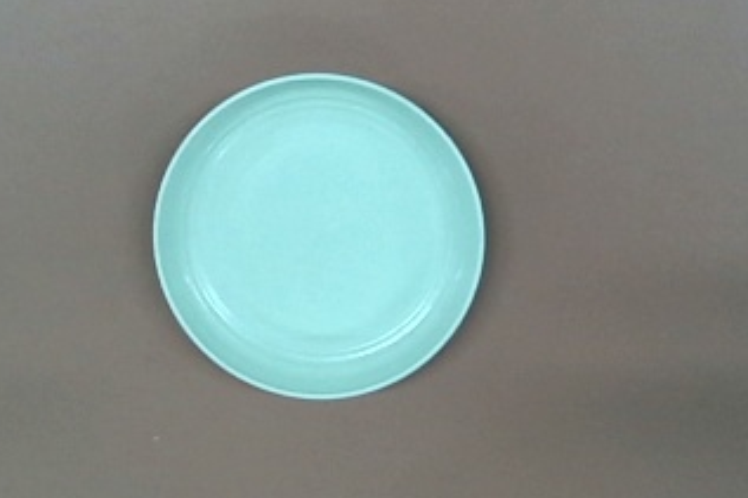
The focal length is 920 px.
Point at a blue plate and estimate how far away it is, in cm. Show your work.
Position in the image: (317, 225)
Edge pixels: (202, 120), (436, 354)
Span in the image = sqrt((436 - 202)**2 + (354 - 120)**2) = 331 px
Physical span ~ 20.0 cm
Depth = focal length * physical span / span in the image = 920 * 20.0 / 331 = 55.6 cm
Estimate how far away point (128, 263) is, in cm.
57.9
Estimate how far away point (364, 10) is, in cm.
54.9
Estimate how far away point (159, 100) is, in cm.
56.1
